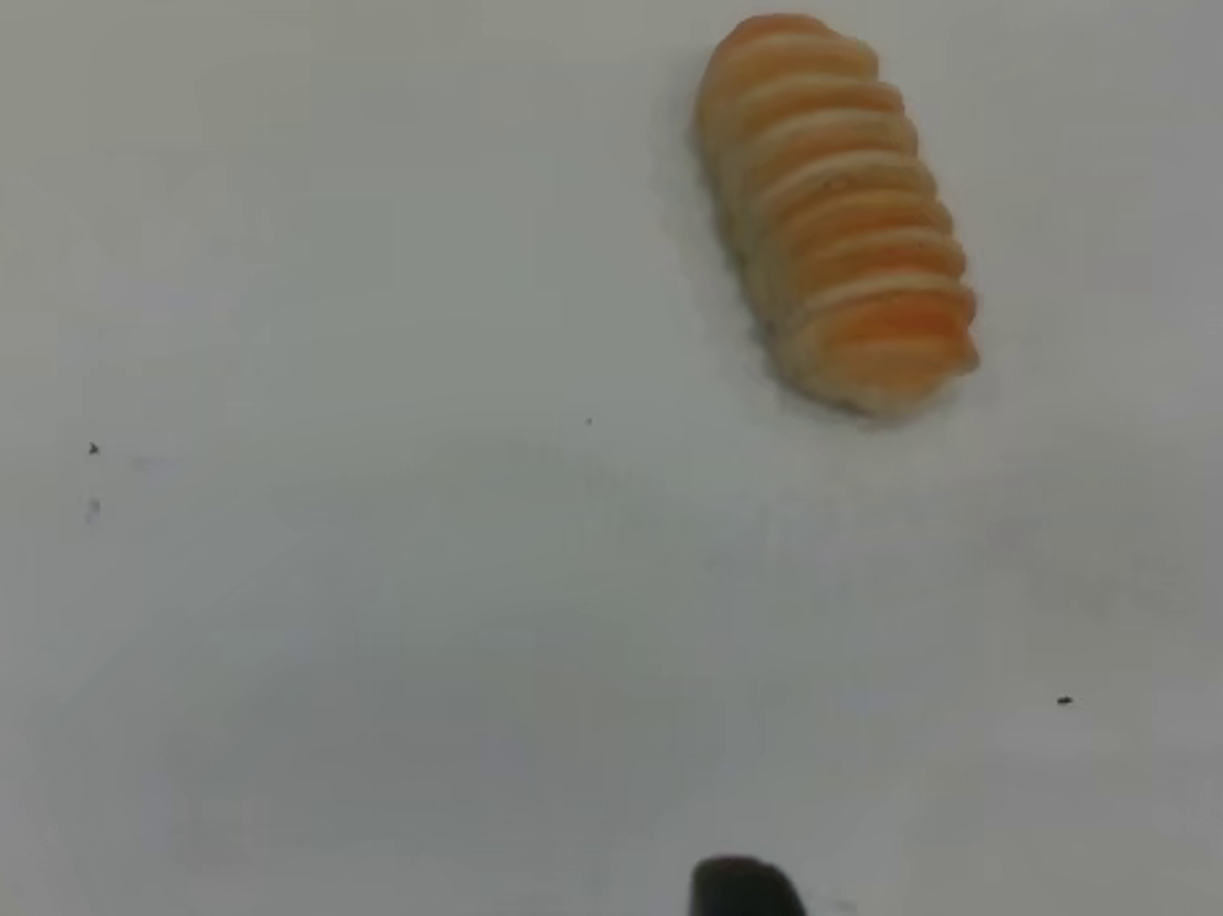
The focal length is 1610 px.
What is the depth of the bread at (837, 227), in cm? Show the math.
Actual size: about 14.0 cm
Edge pixels: (753, 18), (910, 409)
Size in pixels = sqrt((910 - 753)^2 + (409 - 18)^2) = 421 px
Distance from the camera = focal length * actual size / size in pixels = 1610 * 14.0 / 421 = 53.5 cm
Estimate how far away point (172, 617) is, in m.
0.463
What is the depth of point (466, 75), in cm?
57.2
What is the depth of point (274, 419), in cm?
49.8
